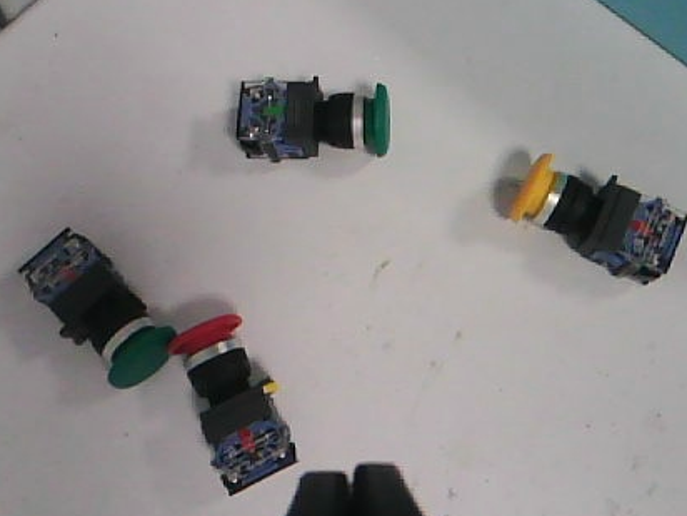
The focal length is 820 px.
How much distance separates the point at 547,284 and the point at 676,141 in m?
0.105

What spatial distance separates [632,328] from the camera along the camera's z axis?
1.338ft

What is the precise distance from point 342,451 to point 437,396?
54mm

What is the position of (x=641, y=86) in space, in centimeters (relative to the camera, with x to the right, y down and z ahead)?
(16.1, -9.3, 43.8)

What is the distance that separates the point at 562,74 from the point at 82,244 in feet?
0.880

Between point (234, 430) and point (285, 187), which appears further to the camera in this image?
point (285, 187)

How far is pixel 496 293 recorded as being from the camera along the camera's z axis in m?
0.417

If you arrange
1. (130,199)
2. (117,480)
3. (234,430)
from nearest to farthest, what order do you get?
1. (234,430)
2. (117,480)
3. (130,199)

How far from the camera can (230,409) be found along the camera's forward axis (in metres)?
0.381

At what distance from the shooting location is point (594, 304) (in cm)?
41.2

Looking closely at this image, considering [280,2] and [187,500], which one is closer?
[187,500]

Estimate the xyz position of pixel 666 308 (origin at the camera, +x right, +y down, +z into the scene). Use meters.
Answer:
(0.162, 0.025, 0.409)

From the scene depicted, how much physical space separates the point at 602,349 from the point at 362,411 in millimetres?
124

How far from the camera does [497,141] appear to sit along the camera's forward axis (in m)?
0.437

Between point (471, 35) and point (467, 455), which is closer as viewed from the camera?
point (467, 455)

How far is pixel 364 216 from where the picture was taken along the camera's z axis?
1.419 ft

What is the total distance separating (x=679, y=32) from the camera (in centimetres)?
41.8

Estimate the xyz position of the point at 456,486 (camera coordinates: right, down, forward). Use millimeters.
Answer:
(54, 110, 396)

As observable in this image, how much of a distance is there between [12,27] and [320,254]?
0.730 feet

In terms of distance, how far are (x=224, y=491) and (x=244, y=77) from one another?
220 millimetres

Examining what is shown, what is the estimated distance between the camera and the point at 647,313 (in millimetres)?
409

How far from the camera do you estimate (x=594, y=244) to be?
391 millimetres

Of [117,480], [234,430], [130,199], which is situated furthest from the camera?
[130,199]
